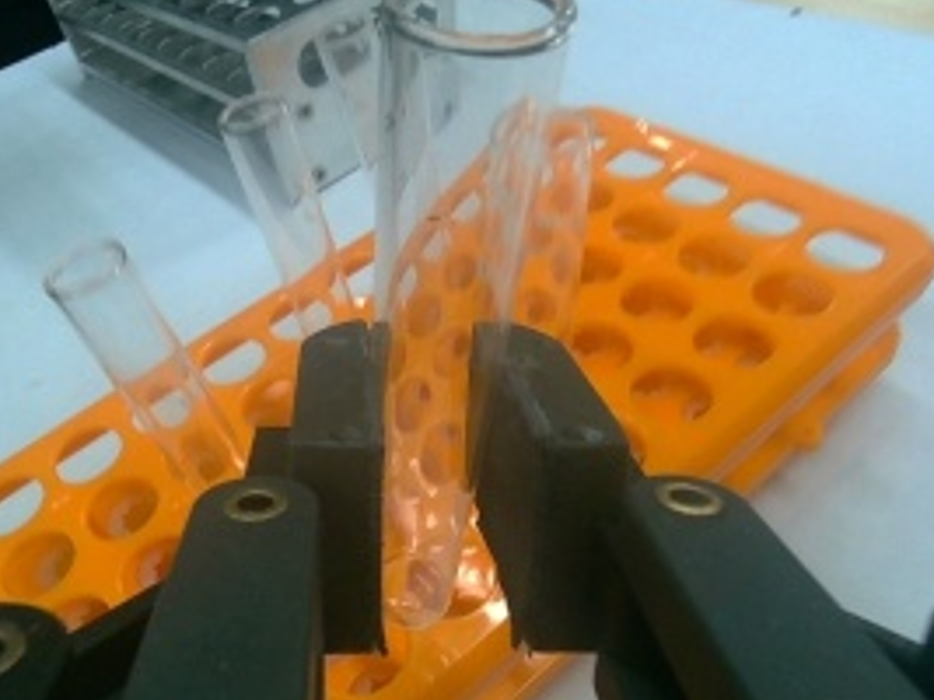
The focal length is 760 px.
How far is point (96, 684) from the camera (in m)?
0.065
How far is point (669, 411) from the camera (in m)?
0.174
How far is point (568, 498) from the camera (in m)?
0.078
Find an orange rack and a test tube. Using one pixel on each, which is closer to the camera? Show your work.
Orange rack: at (753, 278), depth ≈ 19.2 cm
Test tube: at (96, 285), depth ≈ 12.6 cm
Depths: 12.6 < 19.2
Closer: test tube
